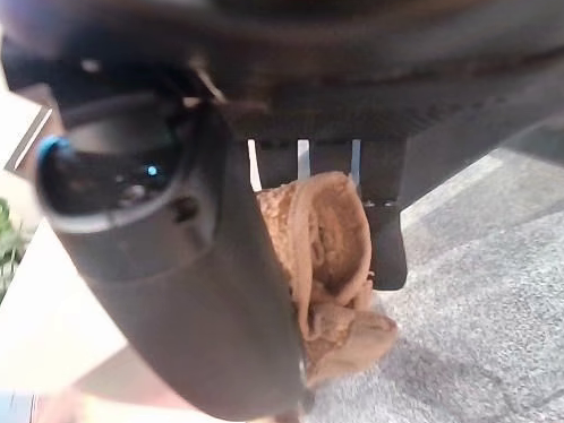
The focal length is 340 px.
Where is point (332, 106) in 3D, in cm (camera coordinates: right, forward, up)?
(0.9, 6.4, 1.9)

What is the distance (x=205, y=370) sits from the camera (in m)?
0.07

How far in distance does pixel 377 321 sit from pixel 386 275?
0.02 meters

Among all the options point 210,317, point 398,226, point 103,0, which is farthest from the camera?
point 398,226

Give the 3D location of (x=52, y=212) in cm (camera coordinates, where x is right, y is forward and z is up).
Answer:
(-3.6, 5.7, 0.0)

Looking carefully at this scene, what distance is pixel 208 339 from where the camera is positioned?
2.75 inches

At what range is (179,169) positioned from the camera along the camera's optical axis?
0.183 feet

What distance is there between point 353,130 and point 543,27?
0.04 m

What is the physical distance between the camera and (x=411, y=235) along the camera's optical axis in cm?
54.6

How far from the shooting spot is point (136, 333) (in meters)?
0.07

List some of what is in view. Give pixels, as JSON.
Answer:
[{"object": "cloth", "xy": [326, 275]}]

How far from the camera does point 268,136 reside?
0.07m

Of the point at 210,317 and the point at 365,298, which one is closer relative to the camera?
the point at 210,317

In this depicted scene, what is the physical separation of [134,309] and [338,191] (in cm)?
5.7

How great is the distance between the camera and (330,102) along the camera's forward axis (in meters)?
0.06

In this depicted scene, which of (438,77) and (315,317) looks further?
(315,317)

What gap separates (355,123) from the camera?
0.07 meters

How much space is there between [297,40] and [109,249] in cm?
4.3
